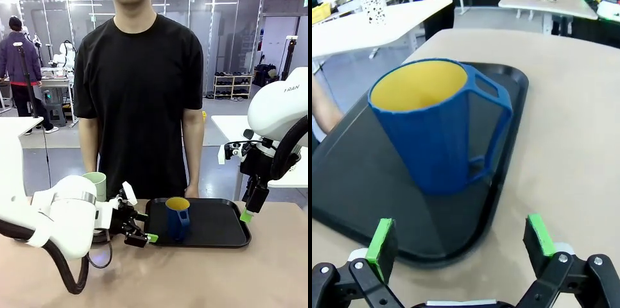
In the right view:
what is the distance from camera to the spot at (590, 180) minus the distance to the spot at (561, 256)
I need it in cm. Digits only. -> 14.2
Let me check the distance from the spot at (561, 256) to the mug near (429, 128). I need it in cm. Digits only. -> 11.4
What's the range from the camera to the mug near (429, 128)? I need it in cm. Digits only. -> 15.7
